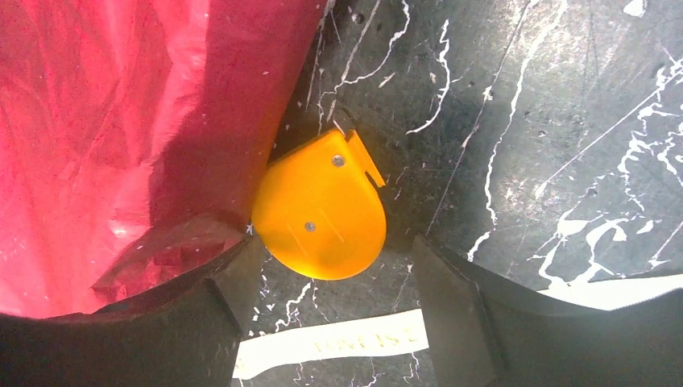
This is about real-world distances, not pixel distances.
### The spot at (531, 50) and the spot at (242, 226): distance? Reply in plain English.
Straight-line distance, the spot at (531, 50) to the spot at (242, 226): 121 millimeters.

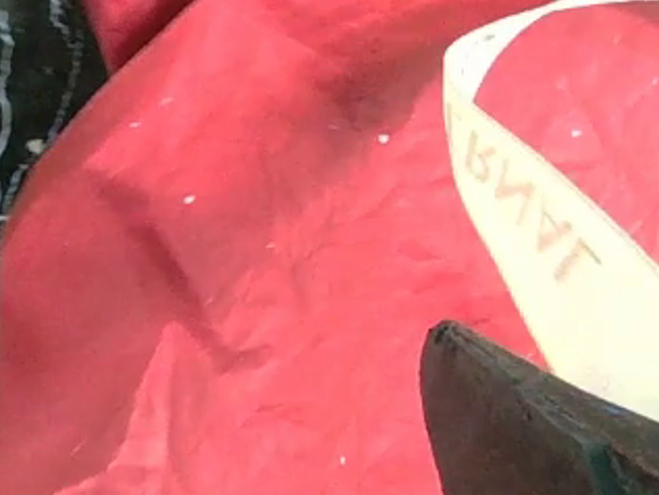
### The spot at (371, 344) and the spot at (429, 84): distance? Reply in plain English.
Straight-line distance, the spot at (371, 344) to the spot at (429, 84): 62 millimeters.

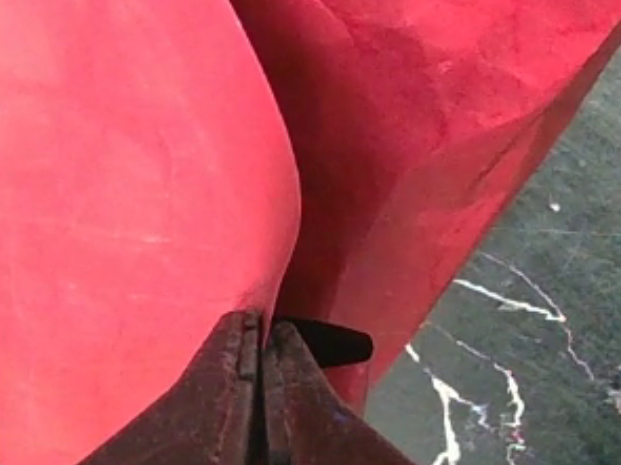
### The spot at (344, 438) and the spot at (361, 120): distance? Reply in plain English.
Straight-line distance, the spot at (344, 438) to the spot at (361, 120): 76 millimeters.

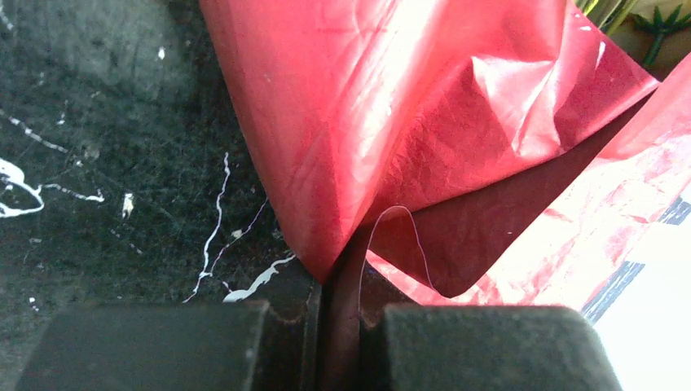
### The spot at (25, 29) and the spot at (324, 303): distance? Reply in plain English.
Straight-line distance, the spot at (25, 29) to the spot at (324, 303): 89 millimeters.

